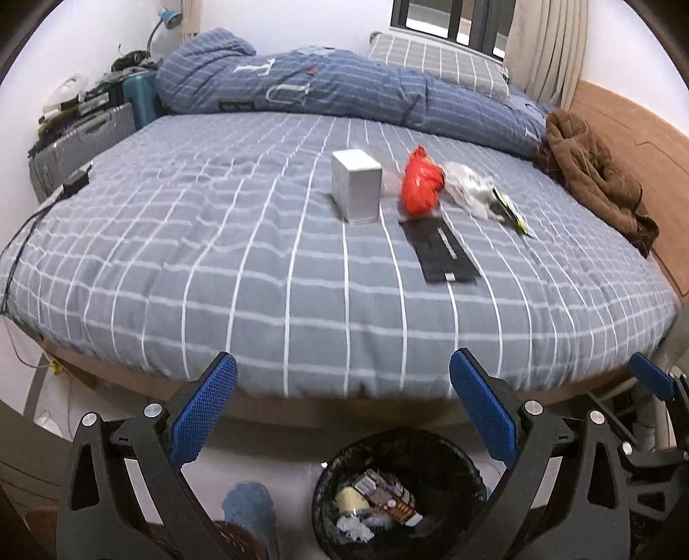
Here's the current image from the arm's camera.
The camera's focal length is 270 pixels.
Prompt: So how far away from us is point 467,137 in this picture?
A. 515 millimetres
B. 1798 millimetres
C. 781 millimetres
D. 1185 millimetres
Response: C.

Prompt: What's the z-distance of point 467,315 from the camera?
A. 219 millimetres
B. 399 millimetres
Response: A.

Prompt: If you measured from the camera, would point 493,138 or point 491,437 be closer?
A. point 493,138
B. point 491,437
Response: B.

